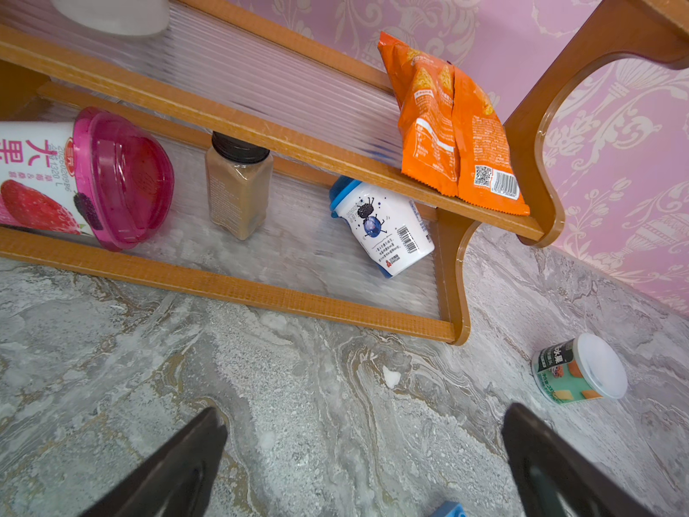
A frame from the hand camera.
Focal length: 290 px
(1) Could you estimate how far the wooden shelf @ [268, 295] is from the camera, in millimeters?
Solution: Approximately 278 millimeters.
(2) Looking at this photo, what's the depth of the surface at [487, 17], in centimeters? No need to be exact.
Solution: Roughly 34 centimeters.
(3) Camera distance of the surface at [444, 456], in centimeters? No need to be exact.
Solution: Close to 27 centimeters.
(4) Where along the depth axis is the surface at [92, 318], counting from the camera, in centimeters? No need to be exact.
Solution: 24 centimeters, roughly.
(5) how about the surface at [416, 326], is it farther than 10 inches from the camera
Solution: Yes.
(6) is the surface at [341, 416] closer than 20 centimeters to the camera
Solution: No.
